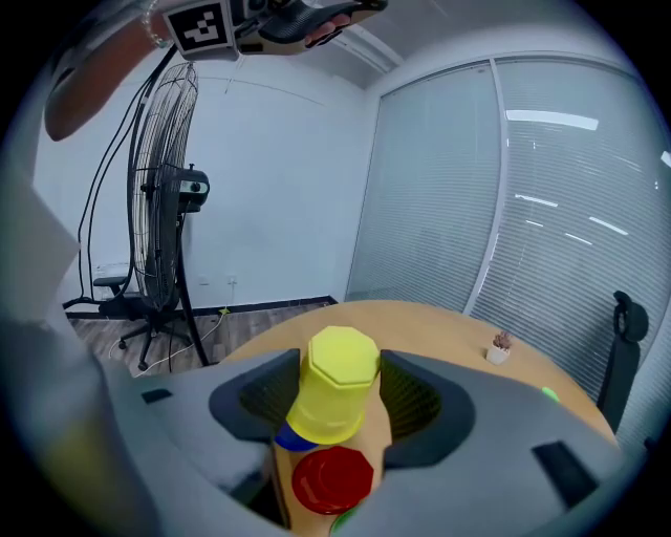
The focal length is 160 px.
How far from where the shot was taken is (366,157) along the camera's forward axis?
130.9 centimetres

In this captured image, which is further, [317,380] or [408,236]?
[408,236]

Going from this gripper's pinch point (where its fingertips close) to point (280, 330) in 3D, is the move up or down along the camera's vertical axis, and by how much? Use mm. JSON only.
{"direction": "down", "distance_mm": 74}

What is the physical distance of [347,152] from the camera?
4.336 ft

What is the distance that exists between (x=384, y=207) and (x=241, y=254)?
4.231 feet

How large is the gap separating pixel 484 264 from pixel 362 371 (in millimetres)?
938

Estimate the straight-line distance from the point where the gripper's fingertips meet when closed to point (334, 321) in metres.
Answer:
0.285

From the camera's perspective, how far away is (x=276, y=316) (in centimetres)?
151.2

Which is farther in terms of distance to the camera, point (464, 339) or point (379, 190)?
point (379, 190)

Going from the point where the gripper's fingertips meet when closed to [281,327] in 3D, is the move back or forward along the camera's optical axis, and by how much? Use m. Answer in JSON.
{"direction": "forward", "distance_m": 0.218}

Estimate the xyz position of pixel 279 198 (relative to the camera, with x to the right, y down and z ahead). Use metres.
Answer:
(-0.498, -0.622, 1.242)

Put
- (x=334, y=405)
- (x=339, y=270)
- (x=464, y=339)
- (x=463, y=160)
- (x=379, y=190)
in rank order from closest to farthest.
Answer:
(x=334, y=405)
(x=464, y=339)
(x=463, y=160)
(x=379, y=190)
(x=339, y=270)

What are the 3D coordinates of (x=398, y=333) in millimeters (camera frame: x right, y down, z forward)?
(154, 156, 368)

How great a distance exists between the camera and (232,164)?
3.178 ft

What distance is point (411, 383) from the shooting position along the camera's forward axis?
0.229 ft

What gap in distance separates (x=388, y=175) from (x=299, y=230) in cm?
91.3

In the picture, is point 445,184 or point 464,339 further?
point 445,184

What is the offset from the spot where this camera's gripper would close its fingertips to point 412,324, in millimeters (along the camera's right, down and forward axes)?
(220, 99, 306)

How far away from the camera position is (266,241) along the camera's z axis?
1331 millimetres

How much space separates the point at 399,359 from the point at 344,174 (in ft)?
5.379

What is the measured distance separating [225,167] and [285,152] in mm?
502

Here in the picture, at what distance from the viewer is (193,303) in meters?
1.174

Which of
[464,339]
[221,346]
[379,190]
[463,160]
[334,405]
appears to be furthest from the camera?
[379,190]

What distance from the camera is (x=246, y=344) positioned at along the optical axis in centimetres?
25.7

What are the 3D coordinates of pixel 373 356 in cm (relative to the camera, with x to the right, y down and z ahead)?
(2.6, 6.1, 10.4)

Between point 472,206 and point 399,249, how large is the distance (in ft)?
1.838

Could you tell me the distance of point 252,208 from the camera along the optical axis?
1173mm
